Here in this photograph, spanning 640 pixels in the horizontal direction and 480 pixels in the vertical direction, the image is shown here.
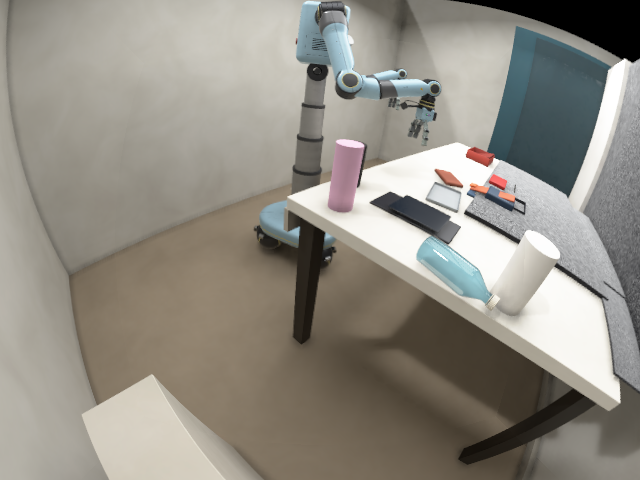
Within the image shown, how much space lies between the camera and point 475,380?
101.5 cm

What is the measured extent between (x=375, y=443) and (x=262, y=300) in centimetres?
89.6

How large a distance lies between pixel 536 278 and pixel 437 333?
1.014 m

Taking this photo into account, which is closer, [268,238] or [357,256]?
[268,238]

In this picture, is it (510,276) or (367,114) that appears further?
(367,114)

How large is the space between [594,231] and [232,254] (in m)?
2.248

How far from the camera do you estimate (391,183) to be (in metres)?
0.898

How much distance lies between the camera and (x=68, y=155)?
93.5 centimetres

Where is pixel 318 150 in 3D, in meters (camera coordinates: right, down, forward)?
(-0.008, -0.464, 1.297)

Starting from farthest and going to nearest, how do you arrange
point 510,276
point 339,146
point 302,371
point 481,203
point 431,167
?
point 431,167 → point 302,371 → point 481,203 → point 339,146 → point 510,276

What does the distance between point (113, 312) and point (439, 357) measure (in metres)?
1.756

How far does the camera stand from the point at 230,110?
1.656 m

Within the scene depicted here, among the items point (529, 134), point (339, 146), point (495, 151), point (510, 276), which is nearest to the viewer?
point (510, 276)

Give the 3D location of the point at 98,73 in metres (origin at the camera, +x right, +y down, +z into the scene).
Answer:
(-1.217, -0.915, 0.848)

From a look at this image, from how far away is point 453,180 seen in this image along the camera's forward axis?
0.991 meters

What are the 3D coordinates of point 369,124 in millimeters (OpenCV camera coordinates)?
(626, -1460, 3037)

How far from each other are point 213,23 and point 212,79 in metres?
0.404

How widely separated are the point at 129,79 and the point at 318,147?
1.209 meters

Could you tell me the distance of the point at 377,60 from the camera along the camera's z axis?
2506mm

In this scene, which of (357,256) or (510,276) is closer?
(510,276)

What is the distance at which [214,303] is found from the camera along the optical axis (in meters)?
1.275

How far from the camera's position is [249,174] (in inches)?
82.60

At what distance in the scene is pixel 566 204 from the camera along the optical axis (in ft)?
3.740
